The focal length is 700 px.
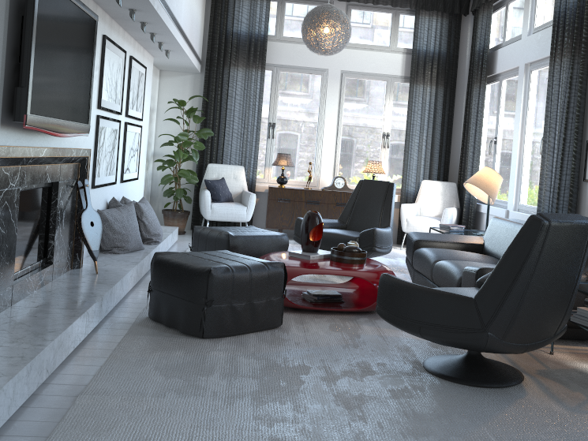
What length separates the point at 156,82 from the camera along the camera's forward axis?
826 cm

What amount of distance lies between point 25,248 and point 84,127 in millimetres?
811

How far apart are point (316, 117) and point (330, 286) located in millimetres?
3774

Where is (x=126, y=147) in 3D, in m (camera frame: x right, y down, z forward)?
(-1.44, -0.63, 6.09)

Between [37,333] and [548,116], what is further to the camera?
[548,116]

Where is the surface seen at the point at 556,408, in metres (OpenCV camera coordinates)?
(1.10, 0.79, 2.94)

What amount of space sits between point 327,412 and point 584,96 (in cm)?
383

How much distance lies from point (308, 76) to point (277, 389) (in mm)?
6052

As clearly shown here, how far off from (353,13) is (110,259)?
487 cm

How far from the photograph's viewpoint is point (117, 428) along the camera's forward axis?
2.46 meters

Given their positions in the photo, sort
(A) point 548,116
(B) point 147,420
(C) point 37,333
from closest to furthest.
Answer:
1. (B) point 147,420
2. (C) point 37,333
3. (A) point 548,116

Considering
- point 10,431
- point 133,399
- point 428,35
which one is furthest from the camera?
point 428,35

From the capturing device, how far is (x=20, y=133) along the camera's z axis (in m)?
3.44

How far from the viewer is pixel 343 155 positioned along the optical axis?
8605mm

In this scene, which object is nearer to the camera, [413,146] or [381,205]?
[381,205]

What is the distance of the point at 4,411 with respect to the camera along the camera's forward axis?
2392 mm

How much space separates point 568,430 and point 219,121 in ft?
20.7

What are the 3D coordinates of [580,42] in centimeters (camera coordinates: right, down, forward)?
(231, -144, 545)

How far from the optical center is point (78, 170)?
446 cm

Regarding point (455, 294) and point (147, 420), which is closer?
point (147, 420)

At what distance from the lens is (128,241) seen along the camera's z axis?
534 centimetres

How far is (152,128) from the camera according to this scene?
8.26 m

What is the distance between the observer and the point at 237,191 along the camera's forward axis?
828cm
